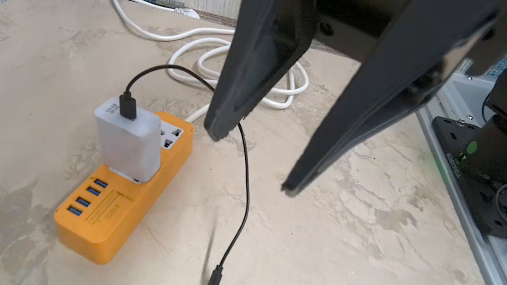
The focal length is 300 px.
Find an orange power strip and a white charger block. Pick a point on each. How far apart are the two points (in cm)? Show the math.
Orange power strip: at (100, 213), depth ≈ 23.6 cm
White charger block: at (127, 136), depth ≈ 23.4 cm
Gap across the image ≈ 6.0 cm
Depth gap = 23.6 − 23.4 = 0.2 cm
Straight-line distance = √(gap across the image² + depth gap²) = √(6.0² + 0.2²) = 6.0 cm
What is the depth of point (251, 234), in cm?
28.3
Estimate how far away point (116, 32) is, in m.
0.50
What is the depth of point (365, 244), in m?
0.29
